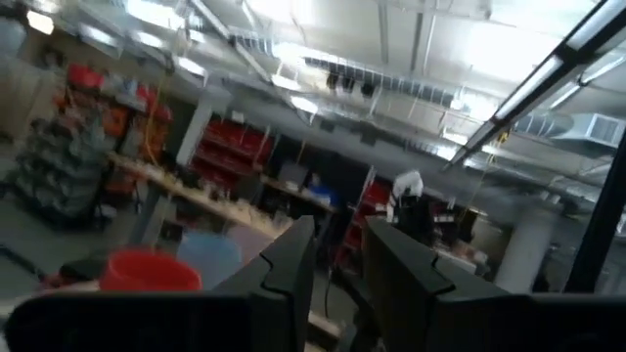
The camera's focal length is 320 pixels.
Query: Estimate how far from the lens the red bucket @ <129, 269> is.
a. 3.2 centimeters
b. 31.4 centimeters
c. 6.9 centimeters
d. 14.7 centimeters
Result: b.
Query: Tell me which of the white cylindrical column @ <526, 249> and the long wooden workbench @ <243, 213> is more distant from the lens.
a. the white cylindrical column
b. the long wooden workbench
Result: a.
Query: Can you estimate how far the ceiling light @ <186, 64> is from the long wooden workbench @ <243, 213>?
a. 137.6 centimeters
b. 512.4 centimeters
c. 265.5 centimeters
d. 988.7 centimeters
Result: c.
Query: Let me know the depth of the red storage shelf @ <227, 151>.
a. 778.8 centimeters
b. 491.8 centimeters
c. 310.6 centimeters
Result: b.
